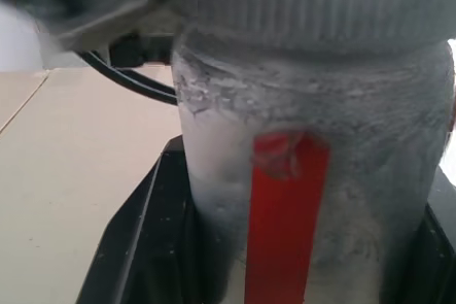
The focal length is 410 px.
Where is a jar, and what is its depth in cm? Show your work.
Position in the image: (315, 208)
Opposite edges: (183, 132), (439, 160)
Size in the image = √((439 − 183)² + (160 − 132)²) = 258 px
True size ≈ 3.9 cm
Depth = focal length × true size / size in the image = 410 × 3.9 / 258 = 6.2 cm
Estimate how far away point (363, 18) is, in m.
0.053
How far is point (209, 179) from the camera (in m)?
0.061
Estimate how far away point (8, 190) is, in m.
0.371
